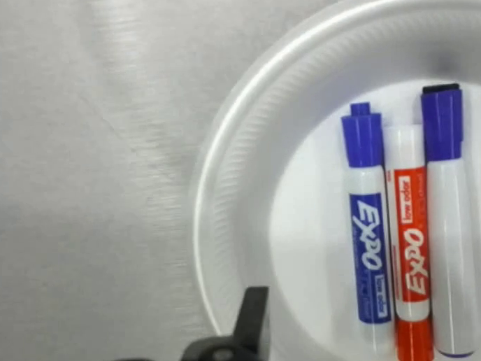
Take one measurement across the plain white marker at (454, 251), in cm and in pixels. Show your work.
True size ~ 13.1 cm
Endpoints: (445, 84), (461, 358)
Size in pixels = sqrt((461 - 445)**2 + (358 - 84)**2) = 274 px
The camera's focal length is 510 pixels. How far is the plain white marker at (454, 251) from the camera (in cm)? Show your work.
Distance from the camera = focal length * true size / size in pixels = 510 * 13.1 / 274 = 24.4 cm
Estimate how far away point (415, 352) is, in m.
0.26
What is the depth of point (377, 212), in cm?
23.7
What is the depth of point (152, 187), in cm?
26.2
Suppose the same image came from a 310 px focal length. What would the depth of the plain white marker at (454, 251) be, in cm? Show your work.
Distance from the camera = focal length * true size / size in pixels = 310 * 13.1 / 274 = 14.8 cm
